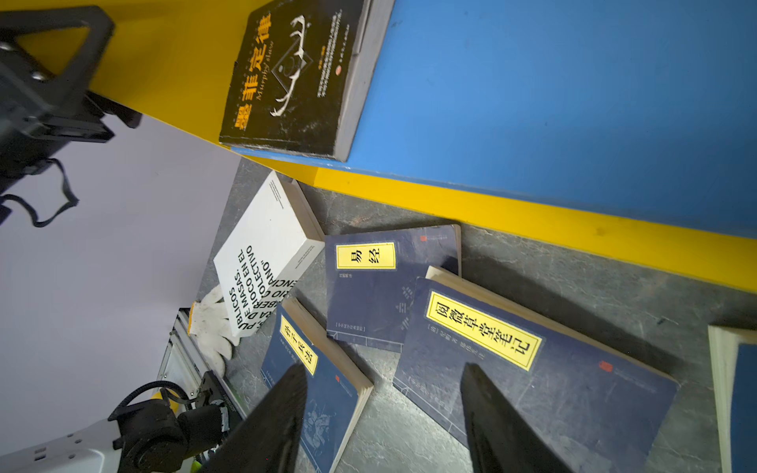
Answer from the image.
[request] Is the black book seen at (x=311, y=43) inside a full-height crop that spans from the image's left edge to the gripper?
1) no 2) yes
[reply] 2)
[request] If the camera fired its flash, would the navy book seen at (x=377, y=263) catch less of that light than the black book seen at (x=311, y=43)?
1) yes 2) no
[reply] 1)
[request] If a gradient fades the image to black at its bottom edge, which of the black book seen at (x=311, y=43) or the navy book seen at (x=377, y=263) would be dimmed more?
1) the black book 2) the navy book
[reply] 2)
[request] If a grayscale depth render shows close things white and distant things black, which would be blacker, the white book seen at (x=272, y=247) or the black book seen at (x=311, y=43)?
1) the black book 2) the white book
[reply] 2)
